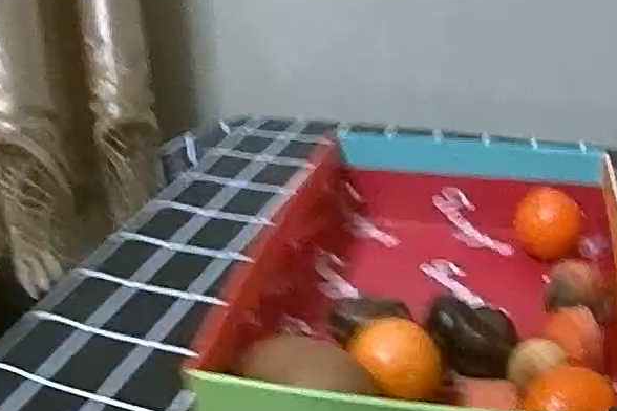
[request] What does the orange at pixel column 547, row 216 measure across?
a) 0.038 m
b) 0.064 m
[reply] a)
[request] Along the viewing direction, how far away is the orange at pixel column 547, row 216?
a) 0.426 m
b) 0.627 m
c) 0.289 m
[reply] a)
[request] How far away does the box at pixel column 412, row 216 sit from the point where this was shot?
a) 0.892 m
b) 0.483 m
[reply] b)
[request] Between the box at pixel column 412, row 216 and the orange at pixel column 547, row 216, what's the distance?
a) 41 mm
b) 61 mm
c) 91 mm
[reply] c)
